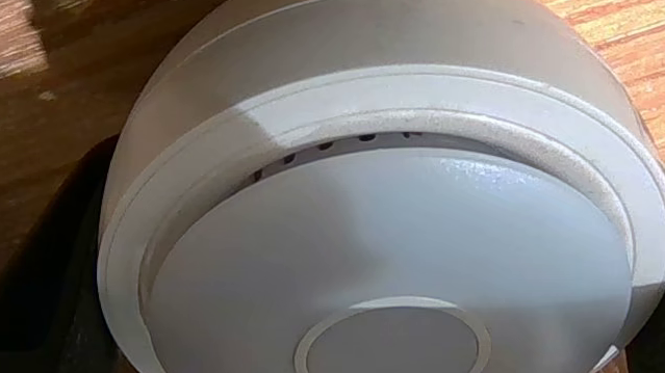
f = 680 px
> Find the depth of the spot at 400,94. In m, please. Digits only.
0.08
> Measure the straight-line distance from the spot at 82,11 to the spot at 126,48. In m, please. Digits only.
0.01
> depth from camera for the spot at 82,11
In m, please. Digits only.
0.12
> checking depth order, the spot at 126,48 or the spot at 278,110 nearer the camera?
spot at 278,110
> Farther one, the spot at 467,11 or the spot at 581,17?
spot at 581,17
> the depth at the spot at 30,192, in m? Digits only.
0.14
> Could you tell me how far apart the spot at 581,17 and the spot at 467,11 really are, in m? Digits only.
0.06
